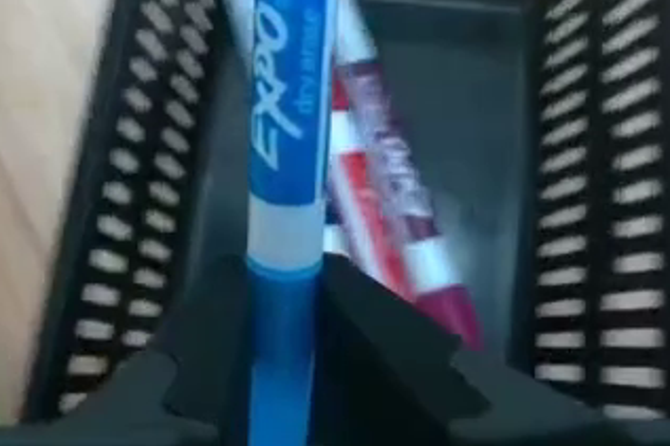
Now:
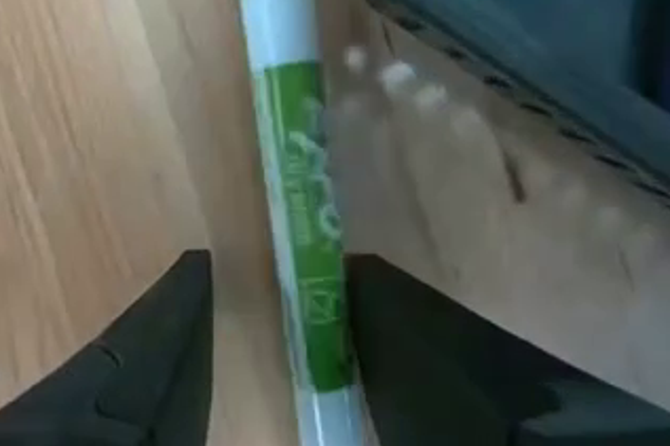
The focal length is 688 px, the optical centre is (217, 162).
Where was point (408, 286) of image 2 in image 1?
on the gripper
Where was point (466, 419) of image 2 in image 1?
on the gripper
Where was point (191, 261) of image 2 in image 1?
on the gripper
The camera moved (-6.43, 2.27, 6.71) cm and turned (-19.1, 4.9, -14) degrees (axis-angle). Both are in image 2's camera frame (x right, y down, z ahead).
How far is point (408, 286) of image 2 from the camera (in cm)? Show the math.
Same point in image 1: it moves with the camera, so can't triangulate
Depth by eye ≈ 9.2 cm
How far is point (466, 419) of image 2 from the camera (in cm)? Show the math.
Same point in image 1: it moves with the camera, so can't triangulate
Depth by eye ≈ 6.7 cm
